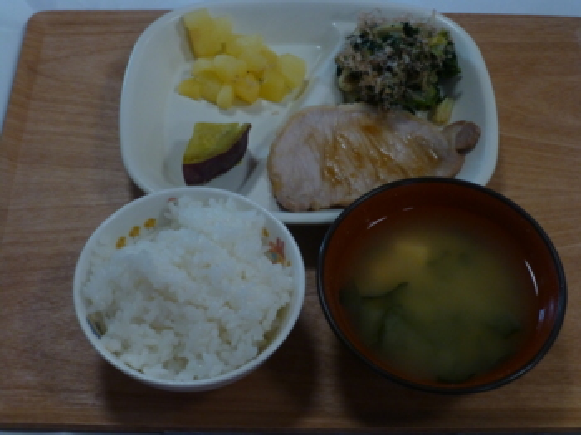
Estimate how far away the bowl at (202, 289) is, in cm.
50.4
